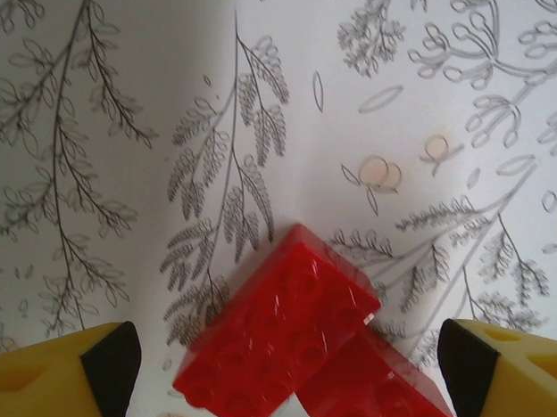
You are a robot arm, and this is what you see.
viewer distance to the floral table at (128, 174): 0.111 m.
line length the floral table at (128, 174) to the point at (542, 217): 0.134 m.
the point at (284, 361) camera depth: 0.104 m.
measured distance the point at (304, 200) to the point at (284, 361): 0.049 m.
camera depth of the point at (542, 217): 0.111 m.
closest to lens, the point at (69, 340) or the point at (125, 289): The point at (69, 340).
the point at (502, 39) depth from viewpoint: 0.098 m.
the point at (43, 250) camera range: 0.119 m.
